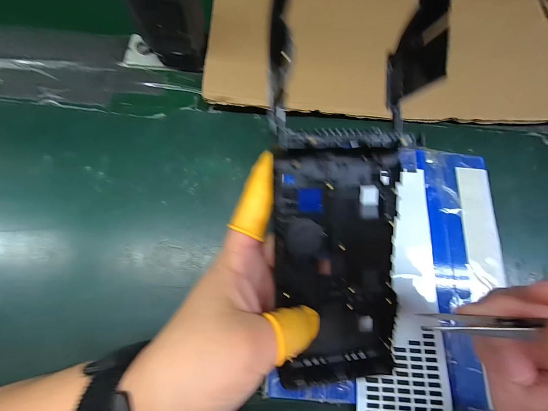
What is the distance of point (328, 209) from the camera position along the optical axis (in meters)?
0.137

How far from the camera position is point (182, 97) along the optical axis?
23.9 centimetres

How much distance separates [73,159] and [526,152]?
1.444ft

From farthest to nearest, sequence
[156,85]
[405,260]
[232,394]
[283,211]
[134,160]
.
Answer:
[156,85]
[134,160]
[405,260]
[283,211]
[232,394]

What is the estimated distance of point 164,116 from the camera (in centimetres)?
23.2

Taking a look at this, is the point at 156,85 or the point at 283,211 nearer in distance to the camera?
the point at 283,211

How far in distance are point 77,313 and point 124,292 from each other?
0.035 meters

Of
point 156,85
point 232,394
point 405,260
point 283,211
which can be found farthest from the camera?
point 156,85

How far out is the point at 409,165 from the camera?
21.7 cm

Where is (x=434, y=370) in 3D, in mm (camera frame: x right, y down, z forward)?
(116, 119, 171)

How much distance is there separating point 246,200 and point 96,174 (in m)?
0.169

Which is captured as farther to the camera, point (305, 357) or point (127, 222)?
point (127, 222)

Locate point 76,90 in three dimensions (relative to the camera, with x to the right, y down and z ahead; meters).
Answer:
(-0.198, -0.116, 0.237)

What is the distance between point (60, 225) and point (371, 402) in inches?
11.03

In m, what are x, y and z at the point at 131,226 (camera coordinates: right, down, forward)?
(-0.123, 0.018, 0.204)

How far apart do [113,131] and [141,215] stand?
92 millimetres

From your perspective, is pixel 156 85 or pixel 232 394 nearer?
pixel 232 394

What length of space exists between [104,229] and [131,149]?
0.077 m

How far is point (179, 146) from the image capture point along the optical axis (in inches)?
8.82

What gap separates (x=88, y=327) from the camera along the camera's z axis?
0.179 meters

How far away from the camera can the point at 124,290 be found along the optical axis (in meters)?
0.188

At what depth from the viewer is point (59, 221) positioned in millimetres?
201

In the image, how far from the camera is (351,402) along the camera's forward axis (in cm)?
16.7
